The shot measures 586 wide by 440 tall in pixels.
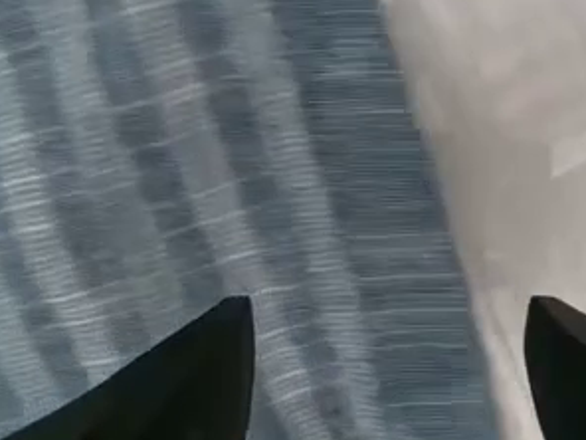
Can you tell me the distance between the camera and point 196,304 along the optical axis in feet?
0.430

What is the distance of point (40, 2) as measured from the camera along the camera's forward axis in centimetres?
11.9

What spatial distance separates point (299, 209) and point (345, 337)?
29mm

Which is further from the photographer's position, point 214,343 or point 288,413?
point 288,413

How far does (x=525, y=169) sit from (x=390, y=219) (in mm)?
29

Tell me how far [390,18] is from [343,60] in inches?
0.47

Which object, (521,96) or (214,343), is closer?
(214,343)

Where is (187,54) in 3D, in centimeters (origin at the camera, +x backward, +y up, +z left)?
(-12.2, 3.1, 2.0)

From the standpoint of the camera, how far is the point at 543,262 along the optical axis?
0.435ft

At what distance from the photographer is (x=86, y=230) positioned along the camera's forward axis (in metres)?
0.127

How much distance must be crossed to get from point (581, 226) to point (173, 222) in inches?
3.31

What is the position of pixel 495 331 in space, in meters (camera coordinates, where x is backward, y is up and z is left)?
(-0.135, -0.024, -0.044)

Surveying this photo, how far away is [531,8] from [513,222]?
0.140 feet

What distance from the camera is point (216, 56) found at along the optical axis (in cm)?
12.2

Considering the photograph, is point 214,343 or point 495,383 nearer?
point 214,343

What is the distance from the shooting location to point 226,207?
0.419 ft

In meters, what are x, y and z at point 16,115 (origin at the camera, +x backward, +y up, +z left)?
(-0.122, 0.019, 0.052)

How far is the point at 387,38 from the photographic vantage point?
0.122 metres

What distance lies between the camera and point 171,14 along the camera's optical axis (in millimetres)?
120

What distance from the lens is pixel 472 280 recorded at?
0.133 m
